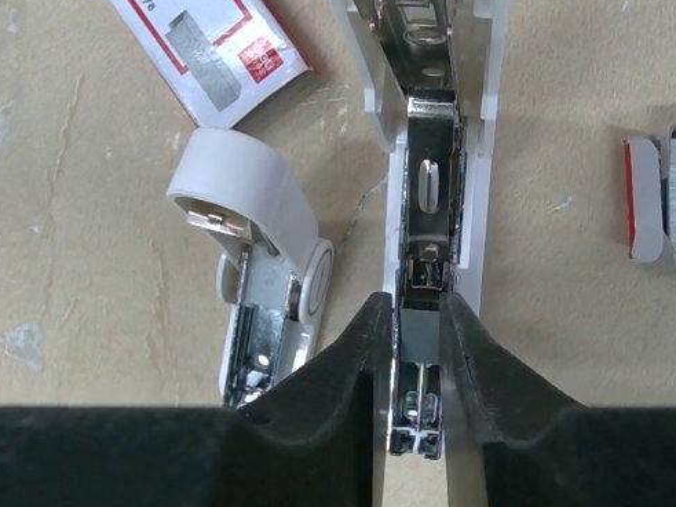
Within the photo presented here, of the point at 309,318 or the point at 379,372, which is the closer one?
the point at 379,372

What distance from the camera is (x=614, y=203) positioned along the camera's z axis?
169 millimetres

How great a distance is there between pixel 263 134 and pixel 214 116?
0.72 inches

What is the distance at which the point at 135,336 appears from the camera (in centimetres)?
21.3

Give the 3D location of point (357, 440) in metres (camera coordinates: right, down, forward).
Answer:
(0.003, 0.023, 0.075)

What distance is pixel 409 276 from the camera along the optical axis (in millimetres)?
152

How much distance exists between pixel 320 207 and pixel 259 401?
11.3 cm

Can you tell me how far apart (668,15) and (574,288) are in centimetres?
8.3

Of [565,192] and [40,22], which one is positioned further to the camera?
[40,22]

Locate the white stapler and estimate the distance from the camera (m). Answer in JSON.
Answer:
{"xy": [432, 110], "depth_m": 0.130}

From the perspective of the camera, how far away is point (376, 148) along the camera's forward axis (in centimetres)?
18.2

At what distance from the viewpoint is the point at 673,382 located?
0.173 m

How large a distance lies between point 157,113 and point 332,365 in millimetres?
131

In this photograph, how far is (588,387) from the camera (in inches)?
7.09

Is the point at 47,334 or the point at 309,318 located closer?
the point at 309,318

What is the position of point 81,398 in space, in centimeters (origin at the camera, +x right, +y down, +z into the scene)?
(-8.8, 5.1, 22.2)

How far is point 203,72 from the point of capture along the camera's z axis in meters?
0.176

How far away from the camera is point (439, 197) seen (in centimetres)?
14.1
